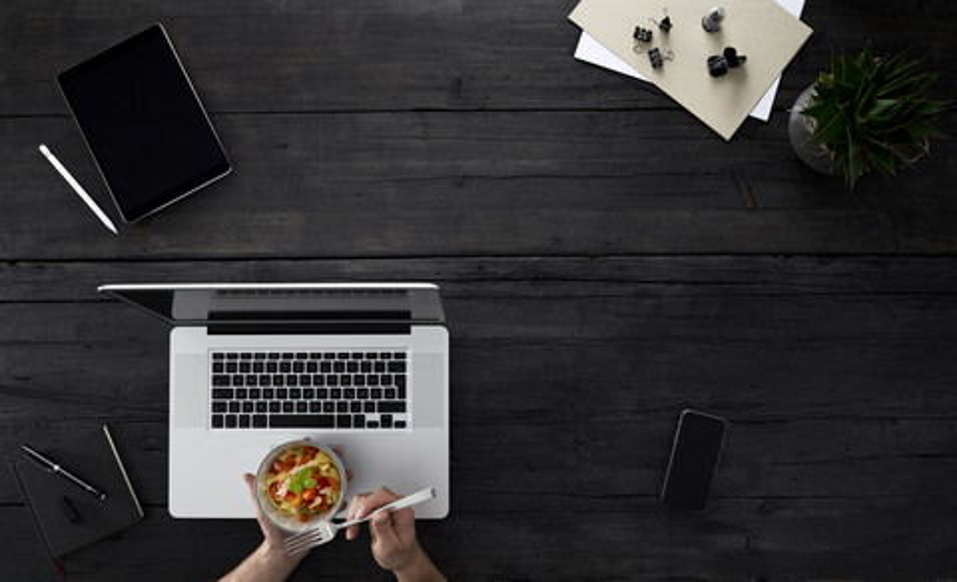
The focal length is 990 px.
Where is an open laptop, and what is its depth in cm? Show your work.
Position in the image: (304, 383)
Endpoints: (172, 379), (447, 391)
Apparent size = sqrt((447 - 172)^2 + (391 - 379)^2) = 275 px
Real size ≈ 39.2 cm
Distance from the camera = focal length * real size / apparent size = 990 * 39.2 / 275 = 141.1 cm
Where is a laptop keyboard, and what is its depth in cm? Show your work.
Position in the image: (310, 389)
Endpoints: (212, 389), (405, 389)
Apparent size = 405 - 212 = 193 px
Real size ≈ 27.6 cm
Distance from the camera = focal length * real size / apparent size = 990 * 27.6 / 193 = 141.6 cm
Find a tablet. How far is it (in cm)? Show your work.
Position in the image: (144, 124)
Endpoints: (108, 48), (178, 198)
Apparent size = sqrt((178 - 108)^2 + (198 - 48)^2) = 166 px
Real size ≈ 23.8 cm
Distance from the camera = focal length * real size / apparent size = 990 * 23.8 / 166 = 141.9 cm
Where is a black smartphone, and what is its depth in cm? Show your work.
Position in the image: (694, 461)
Endpoints: (682, 507), (704, 415)
Apparent size = sqrt((704 - 682)^2 + (507 - 415)^2) = 95 px
Real size ≈ 13.6 cm
Distance from the camera = focal length * real size / apparent size = 990 * 13.6 / 95 = 141.7 cm
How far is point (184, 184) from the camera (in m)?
1.436
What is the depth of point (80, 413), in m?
1.453
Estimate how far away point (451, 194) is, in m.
1.464
